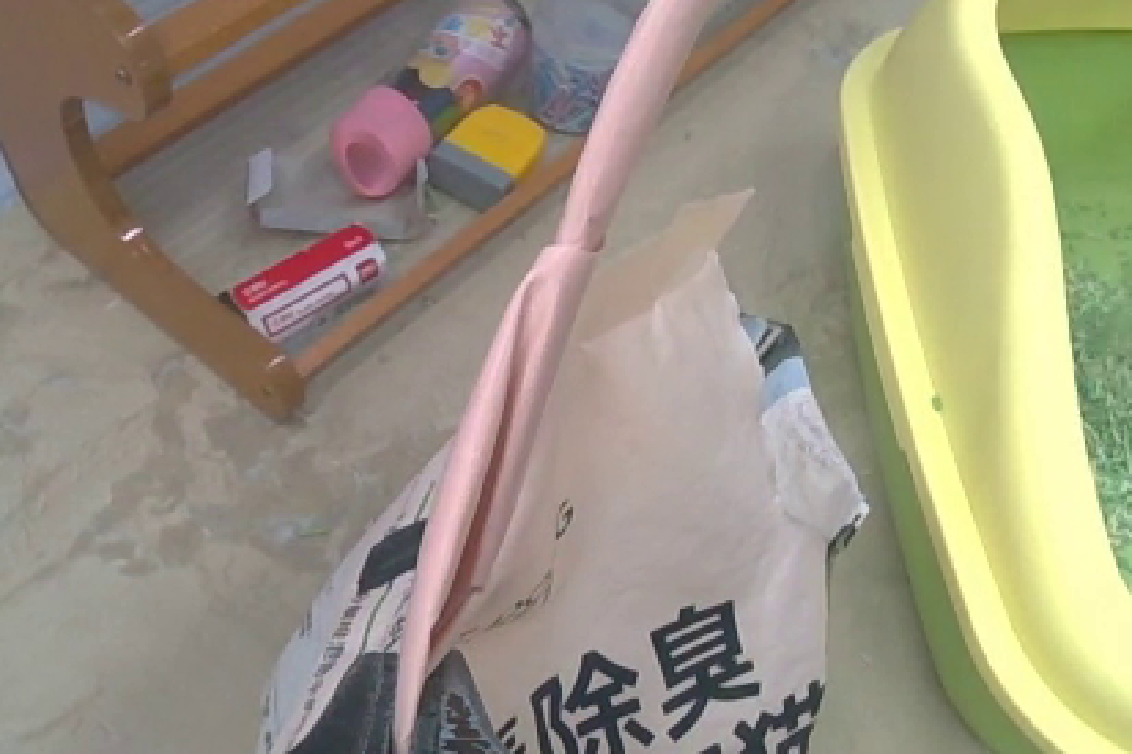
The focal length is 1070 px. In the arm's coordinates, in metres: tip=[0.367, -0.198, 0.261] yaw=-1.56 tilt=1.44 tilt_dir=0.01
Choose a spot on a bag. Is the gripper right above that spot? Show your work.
Bag: at (620, 530)
Going straight down, the gripper lands at: (415, 679)
Offset right in the picture ≈ 0.033 m
Offset up in the picture ≈ 0.034 m
Picture right, in the arm's axes = (cos(yaw), sin(yaw)) = (cos(-1.56), sin(-1.56)) = (0.011, -1.000)
Picture up, in the arm's axes = (-sin(yaw), cos(yaw)) = (1.000, 0.011)
Move = offset right × picture right + offset up × picture up = 0.033 × (0.011, -1.000) + 0.034 × (1.000, 0.011) = (0.034, -0.033) m
New position = tip + move = (0.367, -0.198) + (0.034, -0.033) = (0.401, -0.231) m
Distance to move = √(0.034² + (-0.033)²) = 0.047 m
Lined up (within 0.02 m)? 0.047 ≥ 0.02, so no
